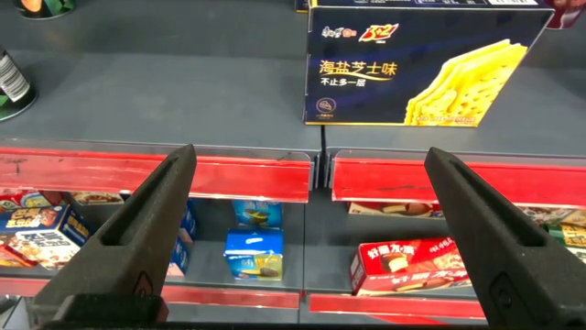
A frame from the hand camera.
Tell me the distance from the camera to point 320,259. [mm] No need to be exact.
Estimated at 606 millimetres.
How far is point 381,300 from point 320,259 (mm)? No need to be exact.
Roughly 136 millimetres in a straight line.
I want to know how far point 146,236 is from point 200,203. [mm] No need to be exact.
That's roughly 623 millimetres.
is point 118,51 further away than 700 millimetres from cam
no
